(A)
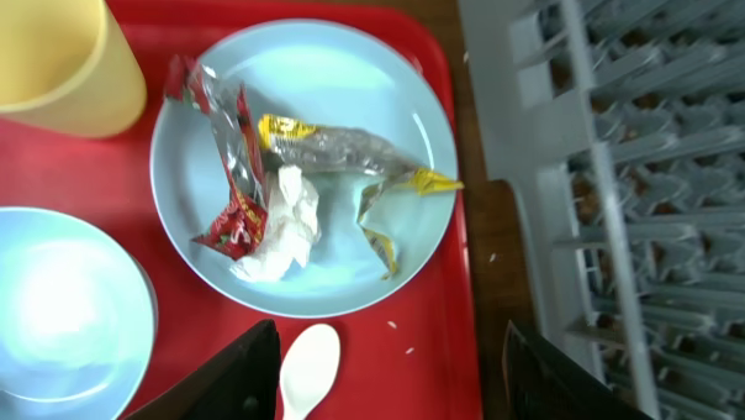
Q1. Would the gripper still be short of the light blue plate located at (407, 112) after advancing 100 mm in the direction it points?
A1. yep

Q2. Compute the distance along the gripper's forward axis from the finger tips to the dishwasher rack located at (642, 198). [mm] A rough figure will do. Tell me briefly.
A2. 215 mm along the approach axis.

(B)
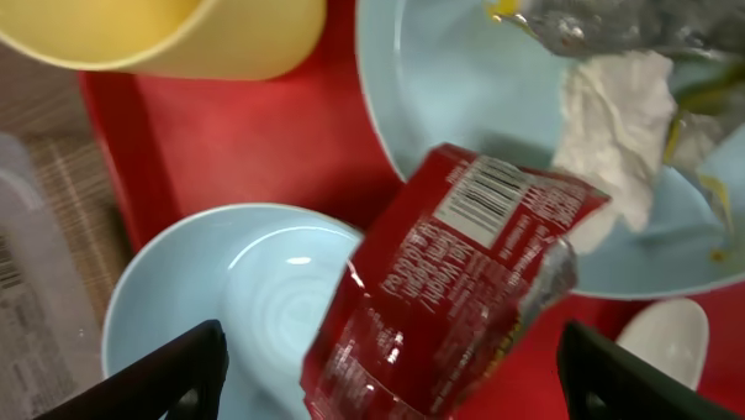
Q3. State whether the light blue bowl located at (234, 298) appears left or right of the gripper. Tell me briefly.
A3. Left, that's it.

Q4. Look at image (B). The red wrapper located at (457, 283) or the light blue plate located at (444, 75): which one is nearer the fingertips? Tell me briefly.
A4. The red wrapper, it's closer.

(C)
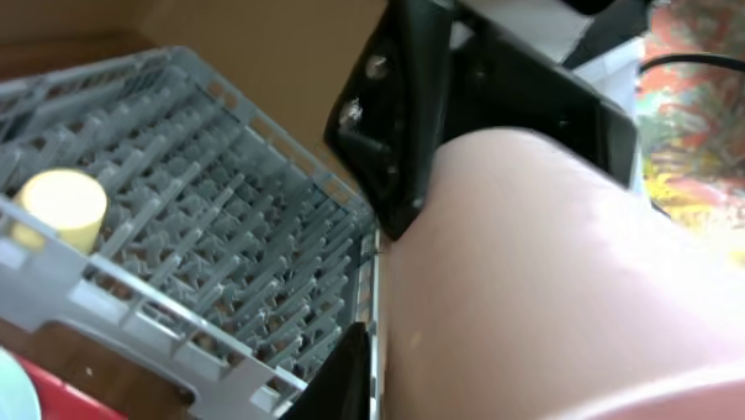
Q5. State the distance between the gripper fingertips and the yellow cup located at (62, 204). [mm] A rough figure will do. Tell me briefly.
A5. roughly 359 mm

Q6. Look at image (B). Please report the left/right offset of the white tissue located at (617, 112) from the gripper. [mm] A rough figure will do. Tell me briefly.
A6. Approximately 62 mm right.

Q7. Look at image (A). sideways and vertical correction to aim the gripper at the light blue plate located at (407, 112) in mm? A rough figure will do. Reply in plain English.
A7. 9 mm right and 4 mm up in the end effector's frame.

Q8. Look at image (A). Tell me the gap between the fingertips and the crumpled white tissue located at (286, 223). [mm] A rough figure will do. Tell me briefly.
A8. My estimate: 137 mm.

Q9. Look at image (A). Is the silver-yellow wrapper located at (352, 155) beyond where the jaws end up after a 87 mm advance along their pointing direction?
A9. yep

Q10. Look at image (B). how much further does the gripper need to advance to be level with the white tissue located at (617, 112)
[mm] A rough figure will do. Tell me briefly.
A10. About 38 mm, forward only.

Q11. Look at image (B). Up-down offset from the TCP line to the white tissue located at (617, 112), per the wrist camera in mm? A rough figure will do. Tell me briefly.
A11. I'd say 46 mm up.

